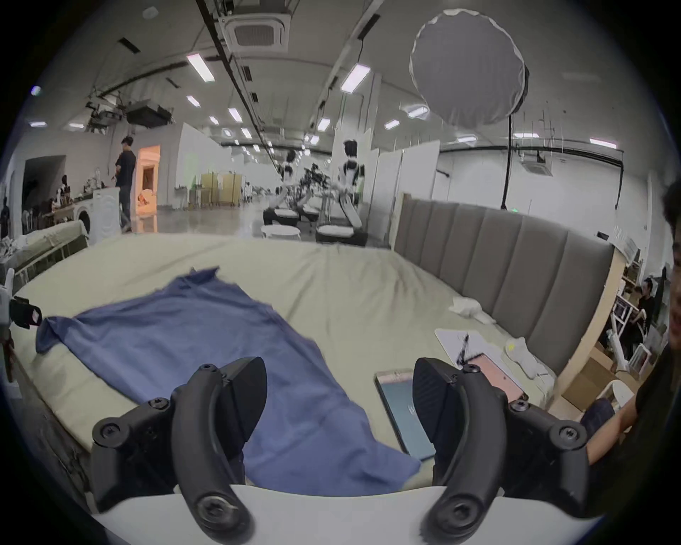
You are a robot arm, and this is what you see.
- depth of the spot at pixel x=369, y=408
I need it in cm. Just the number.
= 25.1
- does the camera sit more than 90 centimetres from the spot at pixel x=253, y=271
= No.
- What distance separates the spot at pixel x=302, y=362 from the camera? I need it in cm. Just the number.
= 31.2
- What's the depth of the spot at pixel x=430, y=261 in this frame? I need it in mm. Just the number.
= 882
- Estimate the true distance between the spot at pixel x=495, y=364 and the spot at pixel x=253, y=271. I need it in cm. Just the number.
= 74.3
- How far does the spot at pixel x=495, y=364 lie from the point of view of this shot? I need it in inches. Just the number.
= 13.1
